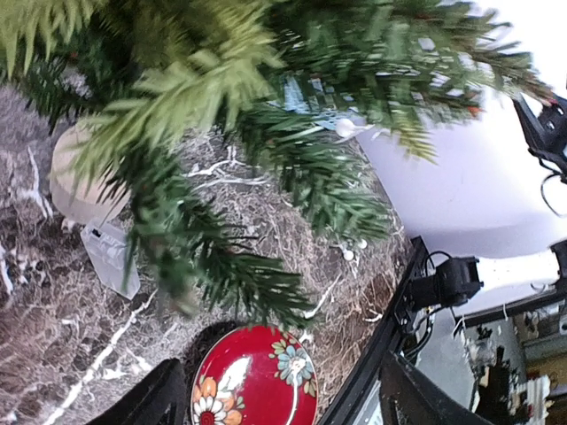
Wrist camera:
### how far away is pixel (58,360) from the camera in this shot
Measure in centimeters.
17

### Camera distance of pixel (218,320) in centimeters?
28

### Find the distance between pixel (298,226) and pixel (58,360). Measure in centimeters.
33

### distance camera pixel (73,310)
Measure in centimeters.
20

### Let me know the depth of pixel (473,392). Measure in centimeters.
71

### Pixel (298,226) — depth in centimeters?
42

